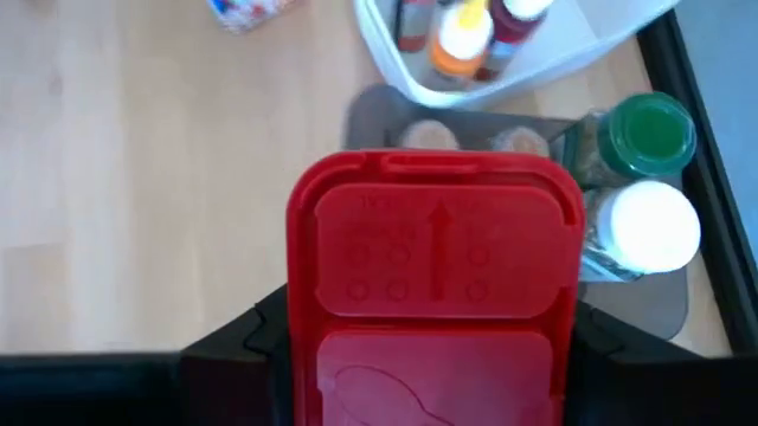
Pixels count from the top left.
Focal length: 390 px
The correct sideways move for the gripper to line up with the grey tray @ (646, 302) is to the right.
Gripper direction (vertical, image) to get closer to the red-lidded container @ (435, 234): up.
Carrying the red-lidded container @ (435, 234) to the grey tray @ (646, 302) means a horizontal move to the right in the frame.
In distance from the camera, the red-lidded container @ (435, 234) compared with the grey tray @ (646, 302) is closer.
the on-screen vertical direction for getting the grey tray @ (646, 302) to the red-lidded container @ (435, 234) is up
